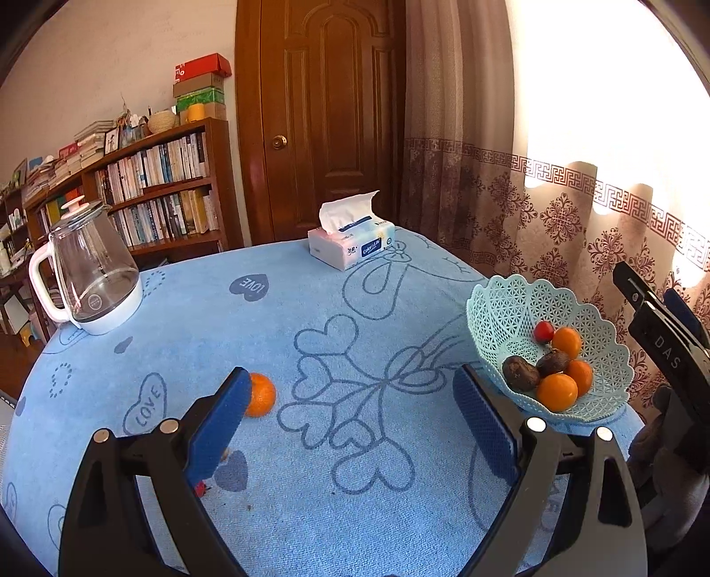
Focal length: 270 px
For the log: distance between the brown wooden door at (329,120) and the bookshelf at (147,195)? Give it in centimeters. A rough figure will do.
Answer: 95 centimeters
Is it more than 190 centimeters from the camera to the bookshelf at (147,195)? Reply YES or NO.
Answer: NO
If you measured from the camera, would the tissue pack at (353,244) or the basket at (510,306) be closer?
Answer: the basket
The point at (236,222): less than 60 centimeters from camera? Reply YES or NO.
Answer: NO
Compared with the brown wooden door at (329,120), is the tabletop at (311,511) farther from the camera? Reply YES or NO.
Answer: NO
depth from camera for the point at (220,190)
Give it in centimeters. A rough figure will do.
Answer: 103 centimeters
